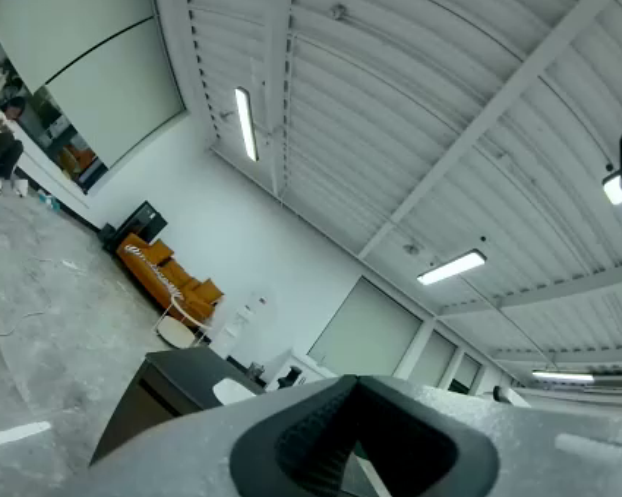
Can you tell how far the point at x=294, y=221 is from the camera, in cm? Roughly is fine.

422 centimeters

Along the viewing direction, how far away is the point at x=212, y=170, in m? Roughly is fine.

4.41 meters

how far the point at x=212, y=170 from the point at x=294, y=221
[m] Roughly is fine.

2.04 meters

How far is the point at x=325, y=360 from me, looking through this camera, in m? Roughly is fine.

3.42 meters

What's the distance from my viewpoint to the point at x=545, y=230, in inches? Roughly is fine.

52 inches

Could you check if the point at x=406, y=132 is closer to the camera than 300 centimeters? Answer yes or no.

yes

